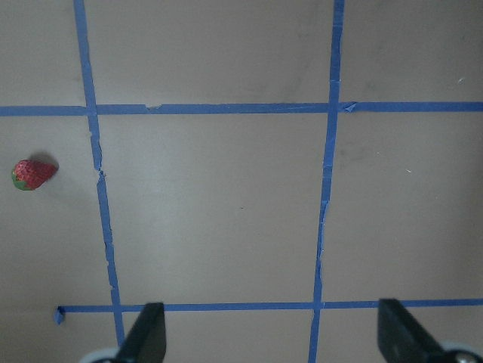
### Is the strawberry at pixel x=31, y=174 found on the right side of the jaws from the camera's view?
no

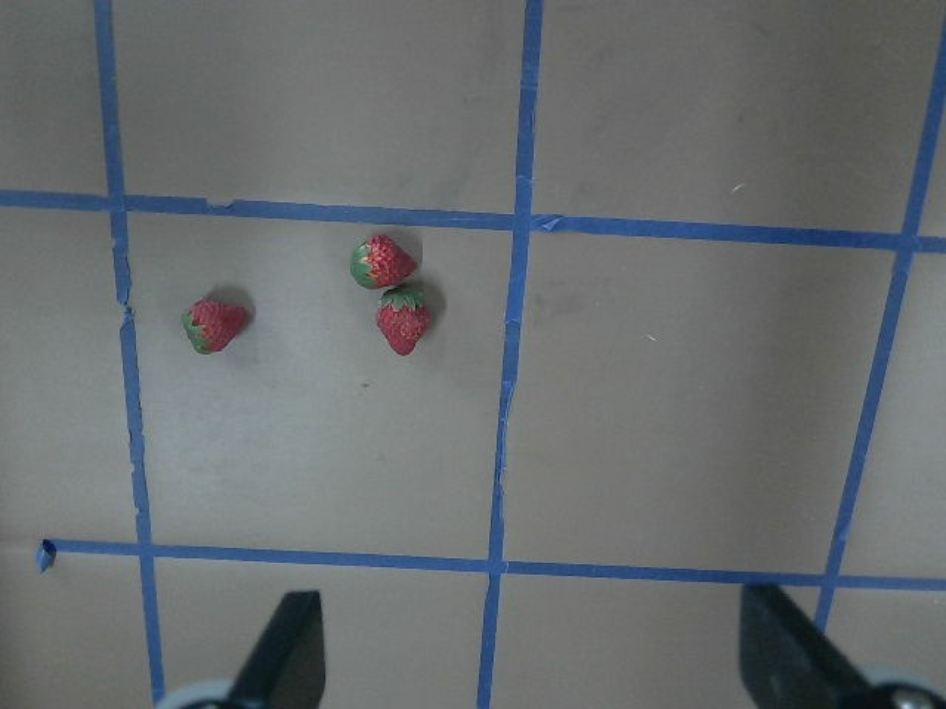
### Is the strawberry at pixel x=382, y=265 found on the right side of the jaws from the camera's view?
no

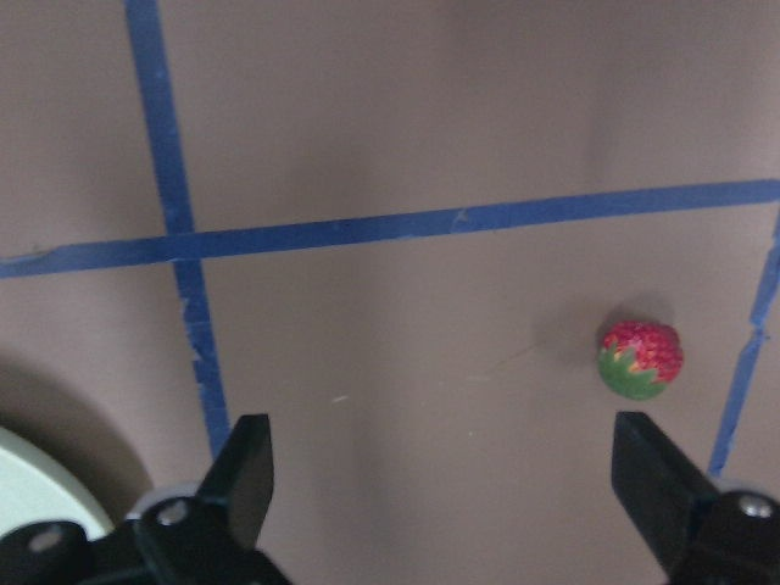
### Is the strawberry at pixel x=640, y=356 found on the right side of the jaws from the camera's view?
yes

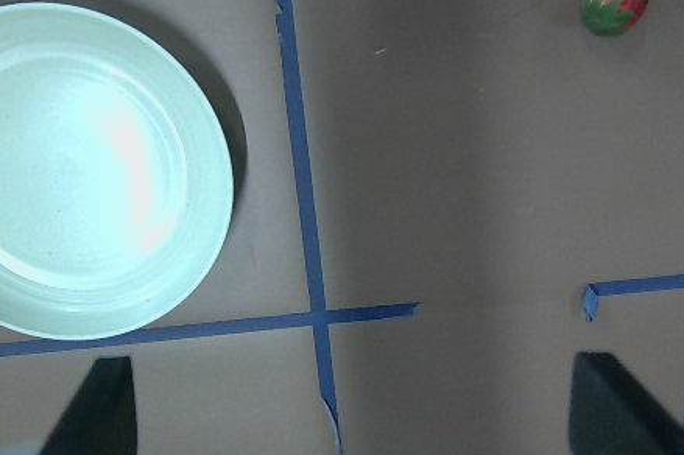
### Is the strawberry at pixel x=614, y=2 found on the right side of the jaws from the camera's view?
yes

